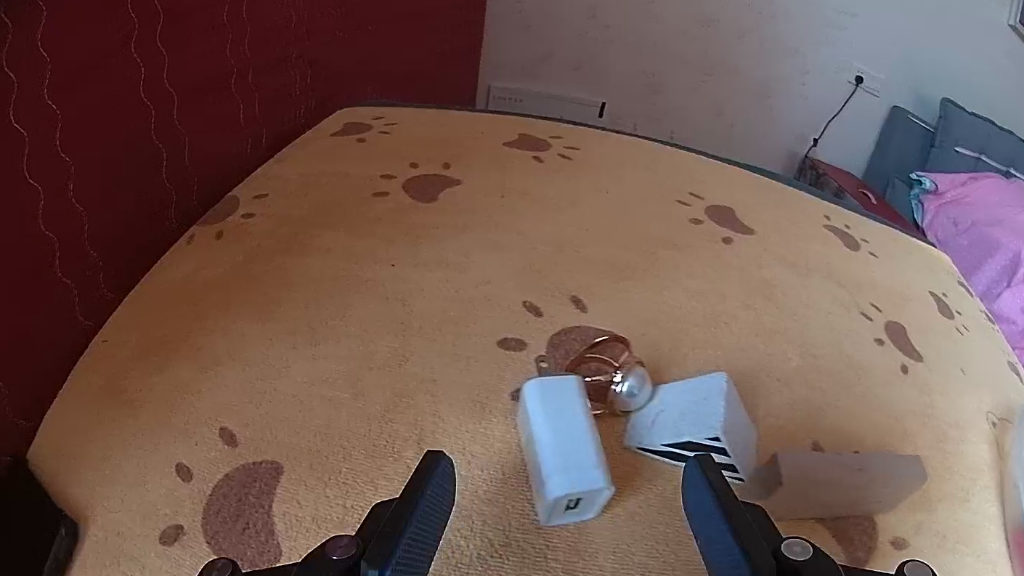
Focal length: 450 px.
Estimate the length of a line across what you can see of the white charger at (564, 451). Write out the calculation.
Physical size ≈ 5.0 cm
Endpoints: (547, 376), (580, 522)
Size in pixels = √((580 − 547)² + (522 − 376)²) = 150 px
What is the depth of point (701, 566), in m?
0.141
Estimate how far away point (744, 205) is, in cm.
34.7
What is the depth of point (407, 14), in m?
0.559
